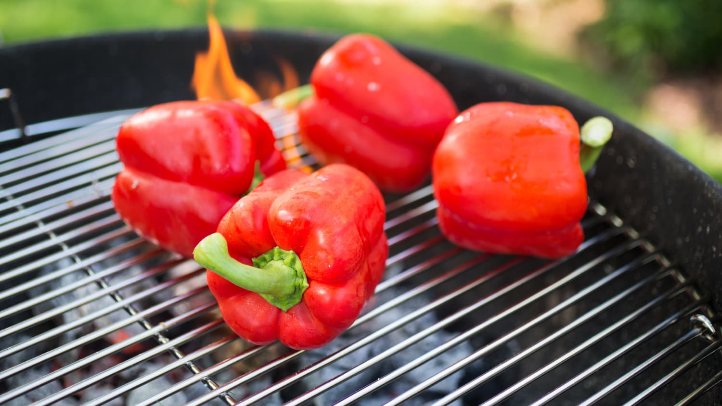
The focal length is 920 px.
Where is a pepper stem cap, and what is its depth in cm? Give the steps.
Position in the image: (259, 276)
Edges: (196, 248), (305, 289)
Size in pixels = sqrt((305 - 196)**2 + (289 - 248)**2) = 116 px
Actual size ~ 5.2 cm
Distance from the camera = focal length * actual size / size in pixels = 920 * 5.2 / 116 = 41.2 cm
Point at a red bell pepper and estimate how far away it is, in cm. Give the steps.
Position in the image: (298, 256)
Edges: (226, 322), (375, 185)
Size in pixels = sqrt((375 - 226)**2 + (322 - 185)**2) = 202 px
Actual size ~ 9.4 cm
Distance from the camera = focal length * actual size / size in pixels = 920 * 9.4 / 202 = 42.8 cm
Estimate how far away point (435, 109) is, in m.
0.541
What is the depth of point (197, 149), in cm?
46.2
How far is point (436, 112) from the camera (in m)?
0.540
